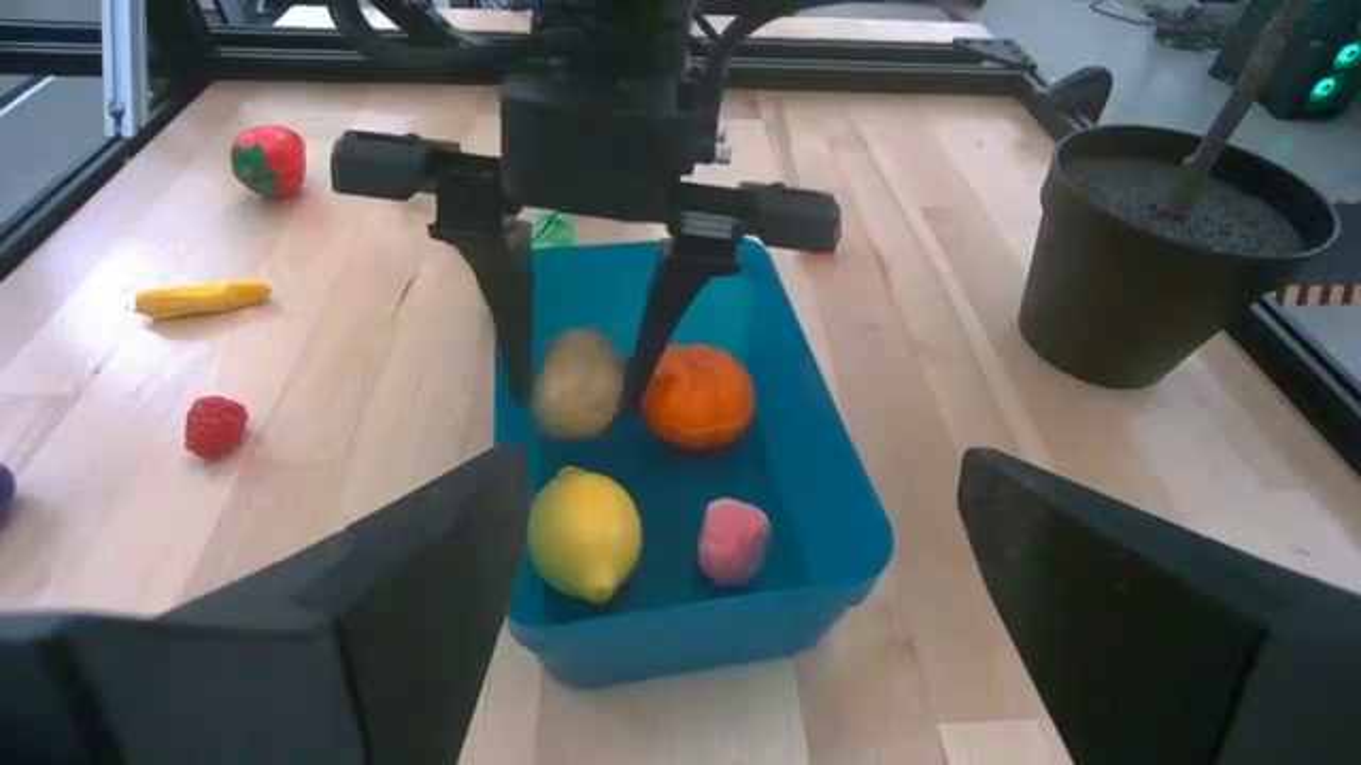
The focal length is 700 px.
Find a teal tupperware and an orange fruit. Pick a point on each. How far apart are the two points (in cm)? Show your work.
Teal tupperware: at (817, 460), depth ≈ 27.8 cm
Orange fruit: at (698, 398), depth ≈ 30.3 cm
Offset in the image plane ≈ 5.3 cm
Depth offset = 30.3 - 27.8 = 2.5 cm
Straight-line distance = √(offset in the image plane² + depth offset²) = √(5.3² + 2.5²) = 5.9 cm
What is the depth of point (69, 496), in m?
0.298
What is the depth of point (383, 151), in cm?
23.6
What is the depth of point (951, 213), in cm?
49.2
